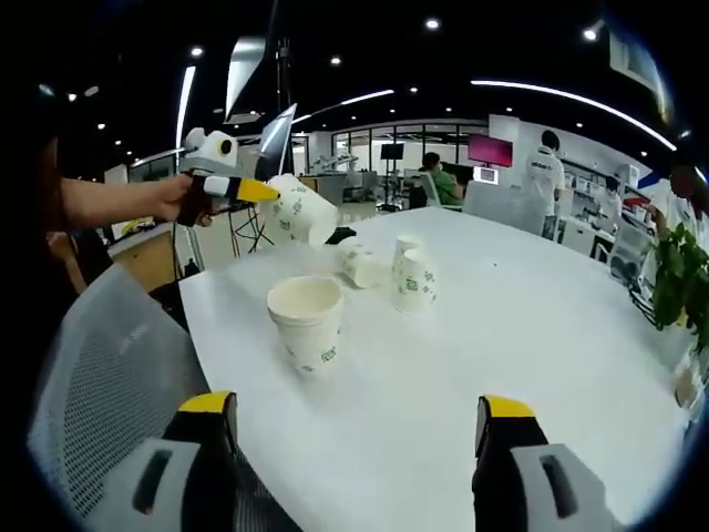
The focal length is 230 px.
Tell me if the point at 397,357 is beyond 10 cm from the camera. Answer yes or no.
Yes.
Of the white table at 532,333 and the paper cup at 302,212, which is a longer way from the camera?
The white table.
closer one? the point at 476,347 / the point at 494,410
The point at 494,410.
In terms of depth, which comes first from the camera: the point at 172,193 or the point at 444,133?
The point at 172,193.
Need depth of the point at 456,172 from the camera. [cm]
About 414.2 cm.
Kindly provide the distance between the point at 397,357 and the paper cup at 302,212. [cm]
About 20.0 cm.
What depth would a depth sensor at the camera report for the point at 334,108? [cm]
About 391.6 cm.
